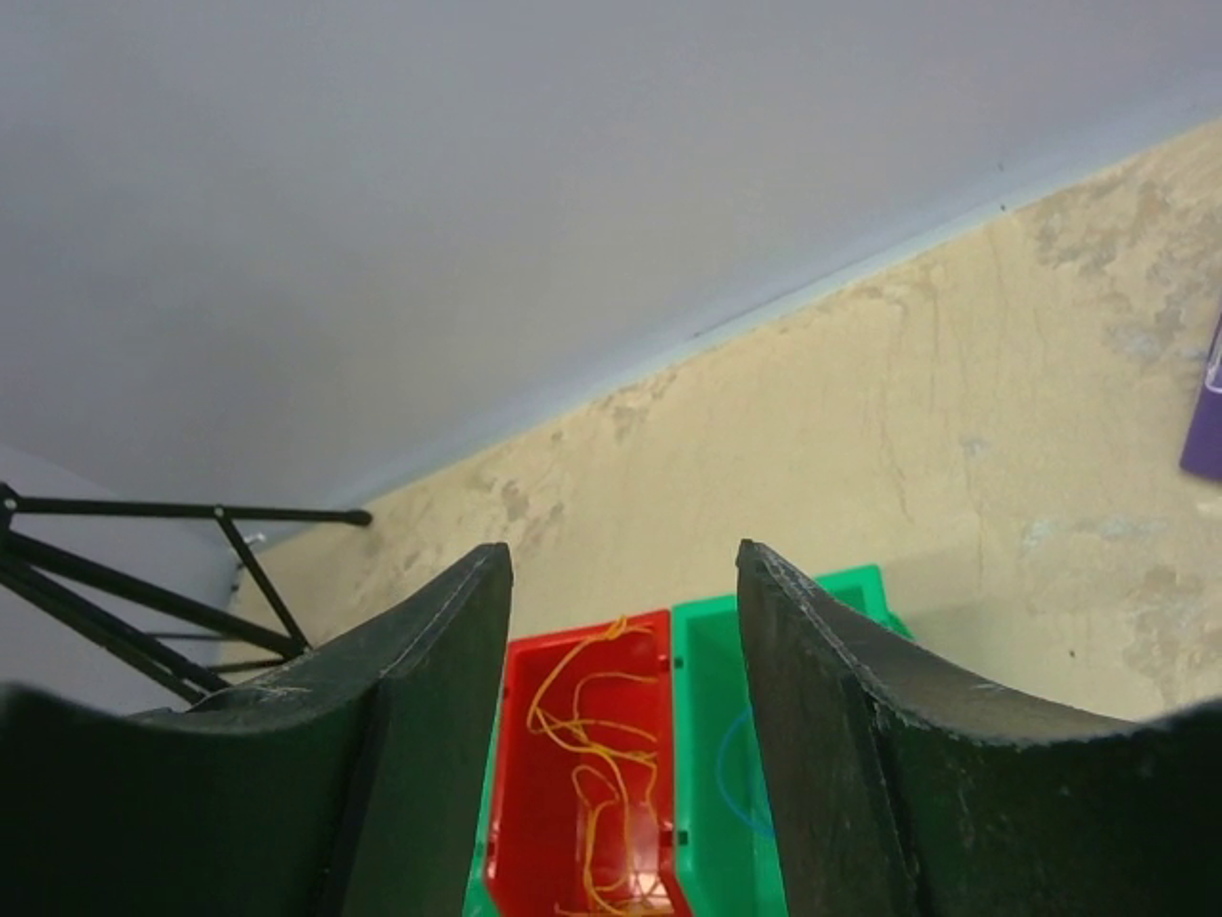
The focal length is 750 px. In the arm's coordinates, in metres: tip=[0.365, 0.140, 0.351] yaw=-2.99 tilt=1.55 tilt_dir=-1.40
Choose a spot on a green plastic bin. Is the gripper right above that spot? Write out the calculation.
Green plastic bin: at (728, 868)
Where the gripper would land: (988, 856)
Error right in the image ≈ -0.120 m
Error up in the image ≈ 0.000 m
Image right, in the arm's axes = (cos(yaw), sin(yaw)) = (cos(-2.99), sin(-2.99)) = (-0.989, -0.151)
Image up, in the arm's axes = (-sin(yaw), cos(yaw)) = (0.151, -0.989)
Move = error right × image right + error up × image up = -0.120 × (-0.989, -0.151) + 0.000 × (0.151, -0.989) = (0.119, 0.018) m
Target = tip + move = (0.365, 0.140) + (0.119, 0.018) = (0.484, 0.158) m
Length of the move = √(0.119² + 0.018²) = 0.120 m
Lined up (within 0.02 m)? 0.120 ≥ 0.02, so no
